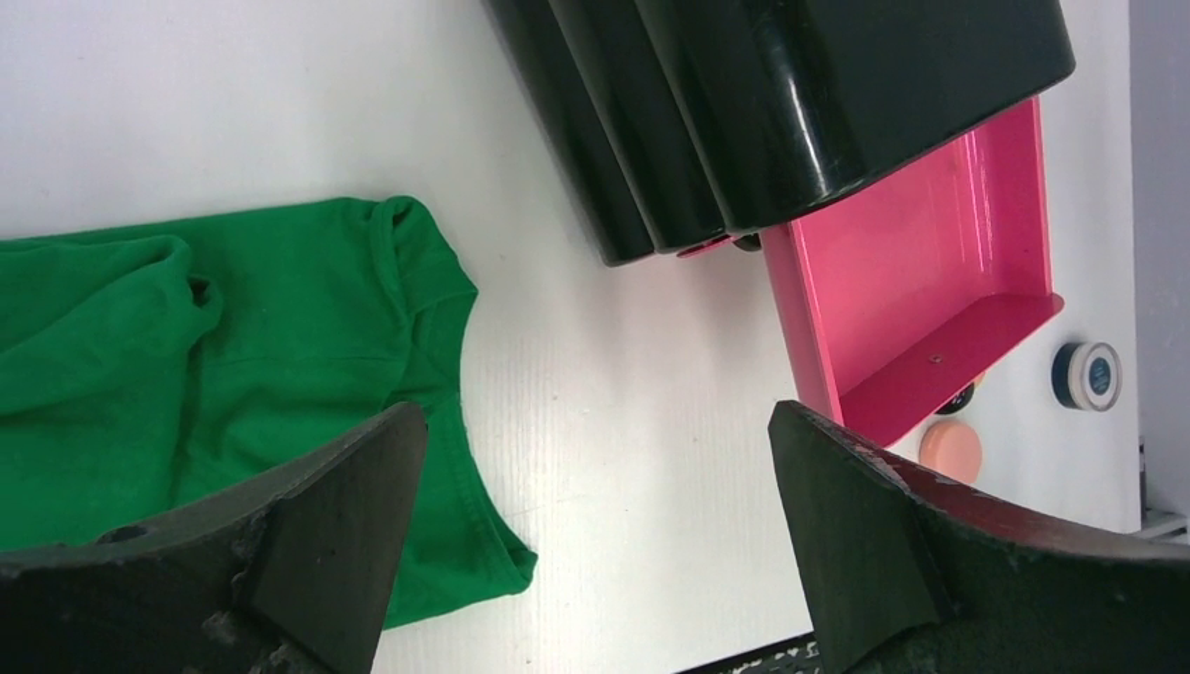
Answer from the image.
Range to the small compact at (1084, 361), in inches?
21.3 in
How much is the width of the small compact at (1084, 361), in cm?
6.3 cm
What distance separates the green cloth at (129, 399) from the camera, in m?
0.232 m
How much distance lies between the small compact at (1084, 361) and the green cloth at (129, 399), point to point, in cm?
68.8 cm
